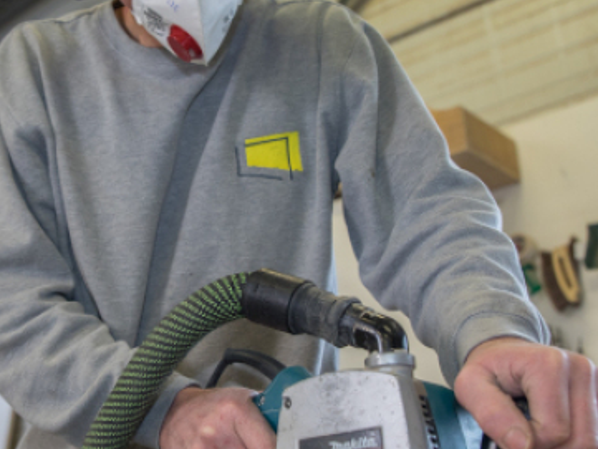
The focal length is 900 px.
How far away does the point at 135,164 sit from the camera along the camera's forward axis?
1.17 metres

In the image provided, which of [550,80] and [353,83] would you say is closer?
[353,83]

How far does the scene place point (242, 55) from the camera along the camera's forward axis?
1.32 metres

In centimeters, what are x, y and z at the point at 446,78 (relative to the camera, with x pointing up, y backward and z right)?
(59, -372, 60)

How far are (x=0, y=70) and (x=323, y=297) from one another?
25.0 inches

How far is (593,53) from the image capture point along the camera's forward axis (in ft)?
10.8

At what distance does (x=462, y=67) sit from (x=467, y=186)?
261cm

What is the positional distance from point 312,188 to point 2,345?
0.46 meters

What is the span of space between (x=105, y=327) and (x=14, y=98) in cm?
39

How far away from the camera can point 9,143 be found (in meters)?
1.16

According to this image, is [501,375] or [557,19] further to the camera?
[557,19]

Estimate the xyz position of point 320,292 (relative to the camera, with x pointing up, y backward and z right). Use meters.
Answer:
(-0.07, -0.88, 0.02)

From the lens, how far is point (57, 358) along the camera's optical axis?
0.94 m

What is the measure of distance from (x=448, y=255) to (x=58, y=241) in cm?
50

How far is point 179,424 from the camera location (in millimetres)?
872

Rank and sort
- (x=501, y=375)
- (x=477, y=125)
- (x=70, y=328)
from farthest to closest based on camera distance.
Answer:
(x=477, y=125)
(x=70, y=328)
(x=501, y=375)

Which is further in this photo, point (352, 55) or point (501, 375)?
point (352, 55)

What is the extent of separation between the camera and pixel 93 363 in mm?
915

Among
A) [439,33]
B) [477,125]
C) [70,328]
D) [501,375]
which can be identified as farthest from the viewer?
[439,33]

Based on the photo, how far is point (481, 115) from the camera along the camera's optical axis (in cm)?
355

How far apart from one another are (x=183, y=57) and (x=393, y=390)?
0.67 meters

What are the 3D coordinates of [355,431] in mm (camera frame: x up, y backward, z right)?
(-176, -766, 47)

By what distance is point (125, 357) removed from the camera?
91cm
